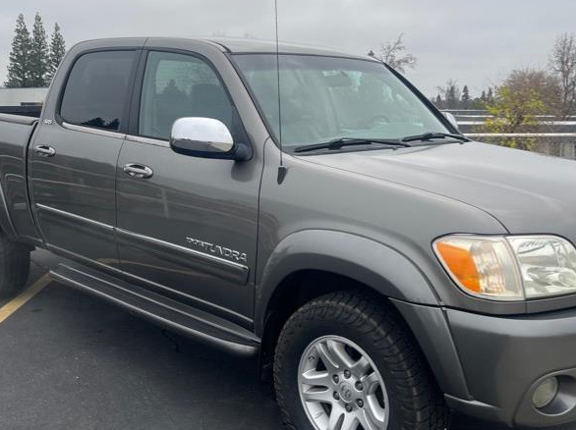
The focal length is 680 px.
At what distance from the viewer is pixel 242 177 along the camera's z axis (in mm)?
3279

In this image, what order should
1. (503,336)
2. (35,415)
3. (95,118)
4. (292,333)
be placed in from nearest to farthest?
(503,336), (292,333), (35,415), (95,118)

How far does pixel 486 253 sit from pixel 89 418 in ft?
7.50

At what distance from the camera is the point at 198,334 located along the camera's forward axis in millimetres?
3484

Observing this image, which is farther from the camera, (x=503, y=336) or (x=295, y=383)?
(x=295, y=383)

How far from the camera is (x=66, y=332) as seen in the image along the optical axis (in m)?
4.90

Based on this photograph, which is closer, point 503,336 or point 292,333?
point 503,336

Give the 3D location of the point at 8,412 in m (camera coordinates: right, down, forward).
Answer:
(-1.49, 1.05, 3.68)

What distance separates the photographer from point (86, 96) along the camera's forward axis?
445 centimetres

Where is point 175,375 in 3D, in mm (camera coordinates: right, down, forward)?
(-676, 967, 4132)

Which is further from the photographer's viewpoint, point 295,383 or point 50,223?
point 50,223

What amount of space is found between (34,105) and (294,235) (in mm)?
4588

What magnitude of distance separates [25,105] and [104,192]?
10.3 feet

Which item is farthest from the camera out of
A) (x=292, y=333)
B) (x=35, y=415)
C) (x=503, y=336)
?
(x=35, y=415)

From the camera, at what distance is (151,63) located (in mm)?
4040

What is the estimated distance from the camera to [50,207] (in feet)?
15.0

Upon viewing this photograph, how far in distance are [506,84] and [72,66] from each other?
10.4m

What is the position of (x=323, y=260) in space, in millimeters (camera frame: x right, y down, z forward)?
(150, 190, 2828)

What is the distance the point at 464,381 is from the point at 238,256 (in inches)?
49.7

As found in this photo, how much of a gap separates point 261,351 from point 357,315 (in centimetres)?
73

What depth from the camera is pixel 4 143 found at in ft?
16.2

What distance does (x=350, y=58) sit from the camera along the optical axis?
4266 millimetres

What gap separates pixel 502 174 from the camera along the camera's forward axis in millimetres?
2999
